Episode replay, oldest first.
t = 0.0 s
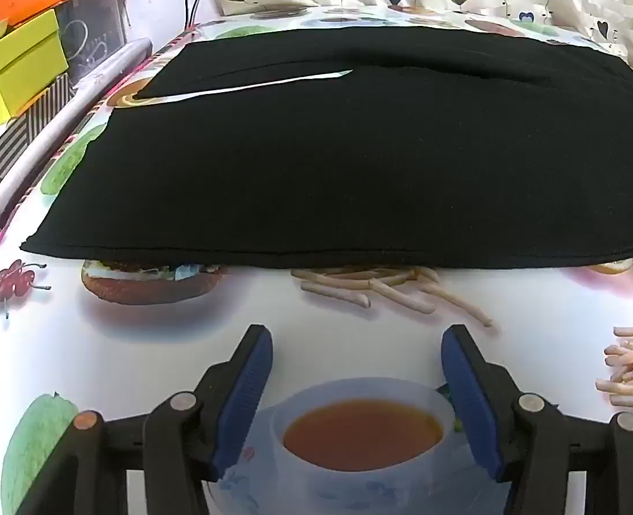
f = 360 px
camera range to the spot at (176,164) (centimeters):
19.8
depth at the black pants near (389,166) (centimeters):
17.9
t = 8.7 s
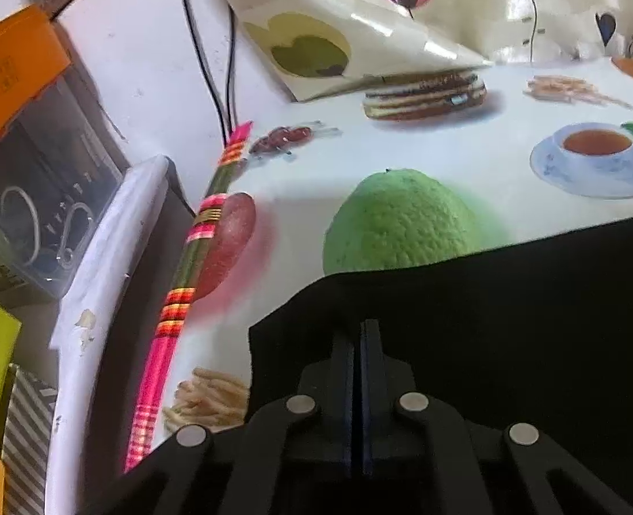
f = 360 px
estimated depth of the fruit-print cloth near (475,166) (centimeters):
16.9
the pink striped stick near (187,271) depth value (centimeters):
19.8
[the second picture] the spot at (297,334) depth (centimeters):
13.8
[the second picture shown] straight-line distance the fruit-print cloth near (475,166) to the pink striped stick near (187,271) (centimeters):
17.1
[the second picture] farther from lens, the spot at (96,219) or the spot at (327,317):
spot at (96,219)
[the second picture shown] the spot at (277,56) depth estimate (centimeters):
20.6
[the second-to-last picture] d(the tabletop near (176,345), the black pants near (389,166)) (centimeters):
13.5
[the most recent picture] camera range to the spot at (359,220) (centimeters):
17.2
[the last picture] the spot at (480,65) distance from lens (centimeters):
22.5
